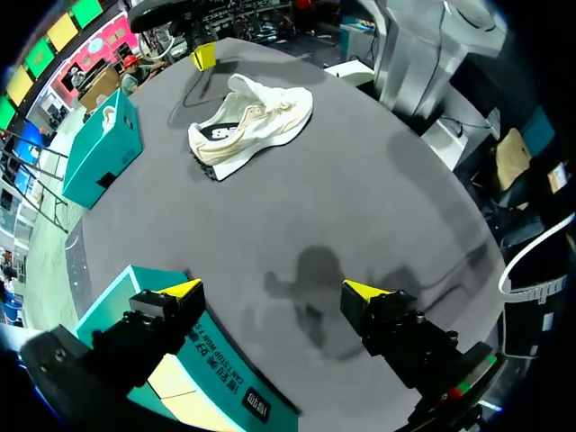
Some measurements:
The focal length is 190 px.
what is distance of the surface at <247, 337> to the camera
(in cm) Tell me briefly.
Roughly 27.3 cm from the viewpoint.
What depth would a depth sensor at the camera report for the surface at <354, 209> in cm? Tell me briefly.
32.5 cm from the camera.
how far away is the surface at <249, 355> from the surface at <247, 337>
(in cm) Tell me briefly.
Around 3.6 cm.
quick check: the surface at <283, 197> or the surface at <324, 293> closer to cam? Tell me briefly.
Going with the surface at <324, 293>.
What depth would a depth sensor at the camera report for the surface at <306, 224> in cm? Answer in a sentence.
I'd say 32.5 cm.
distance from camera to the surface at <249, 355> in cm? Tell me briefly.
Roughly 26.1 cm from the viewpoint.
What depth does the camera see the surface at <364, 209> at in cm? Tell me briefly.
Depth: 32.3 cm.
